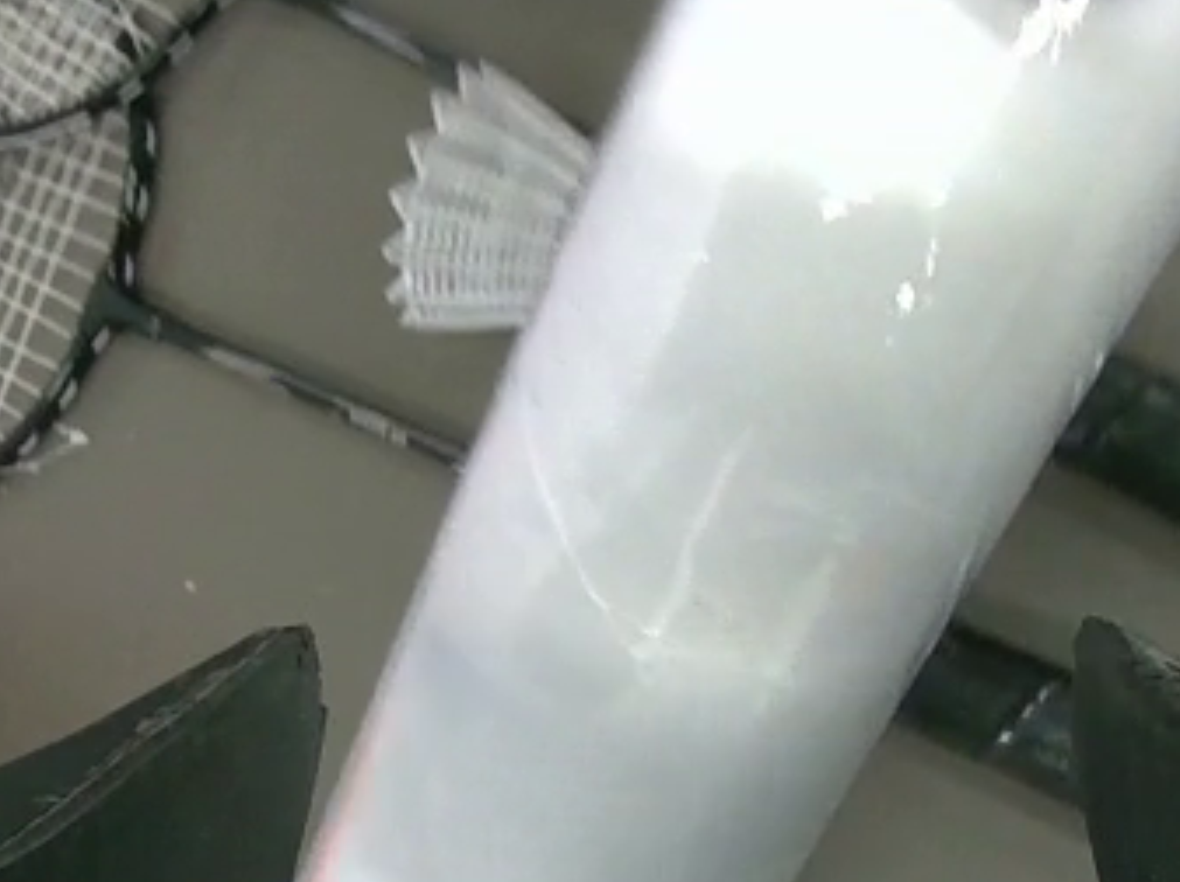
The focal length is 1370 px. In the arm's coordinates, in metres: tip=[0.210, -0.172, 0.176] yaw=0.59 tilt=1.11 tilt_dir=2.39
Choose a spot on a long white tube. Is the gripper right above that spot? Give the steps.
Long white tube: pixel (898, 180)
Where the gripper would land: (697, 666)
Error right in the image ≈ 0.030 m
Error up in the image ≈ 0.043 m
Image right, in the arm's axes = (cos(yaw), sin(yaw)) = (cos(0.59), sin(0.59)) = (0.831, 0.556)
Image up, in the arm's axes = (-sin(yaw), cos(yaw)) = (-0.556, 0.831)
Move = error right * image right + error up * image up = 0.030 * (0.831, 0.556) + 0.043 * (-0.556, 0.831) = (0.001, 0.052) m
Goal = tip + move = (0.210, -0.172) + (0.001, 0.052) = (0.211, -0.120) m
Length of the move = sqrt(0.001^2 + 0.052^2) = 0.052 m
Lined up (within 0.02 m)? 0.052 >= 0.02, so no
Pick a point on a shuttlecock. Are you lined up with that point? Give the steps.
Shuttlecock: pixel (488, 204)
Where the gripper would land: (697, 666)
Error right in the image ≈ -0.102 m
Error up in the image ≈ 0.113 m
Image right, in the arm's axes = (cos(yaw), sin(yaw)) = (cos(0.59), sin(0.59)) = (0.831, 0.556)
Image up, in the arm's axes = (-sin(yaw), cos(yaw)) = (-0.556, 0.831)
Move = error right * image right + error up * image up = -0.102 * (0.831, 0.556) + 0.113 * (-0.556, 0.831) = (-0.148, 0.037) m
Goal = tip + move = (0.210, -0.172) + (-0.148, 0.037) = (0.062, -0.135) m
Length of the move = sqrt((-0.148)^2 + 0.037^2) = 0.153 m
Lined up (within 0.02 m)? 0.153 >= 0.02, so no
